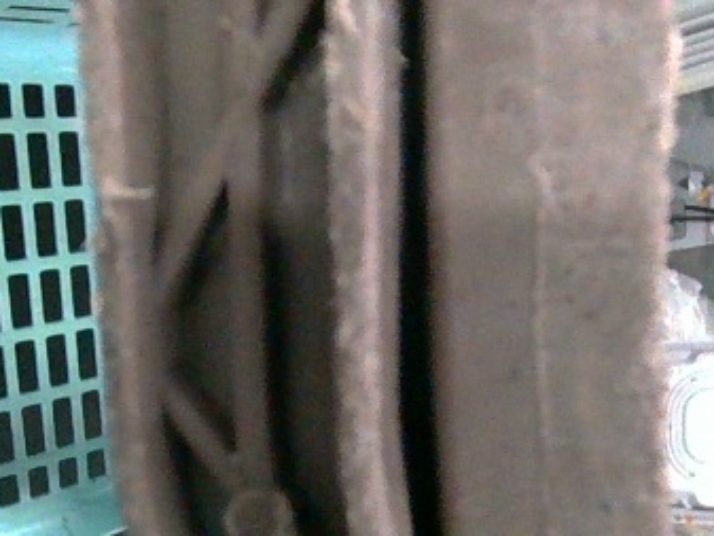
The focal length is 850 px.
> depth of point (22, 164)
About 304 mm from the camera.
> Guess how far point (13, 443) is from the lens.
I'd say 312 mm.
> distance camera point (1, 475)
Looks like 309 mm.
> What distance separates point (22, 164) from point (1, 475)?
About 119 mm apart.
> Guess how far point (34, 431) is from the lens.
Close to 318 mm.
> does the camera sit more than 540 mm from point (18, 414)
no
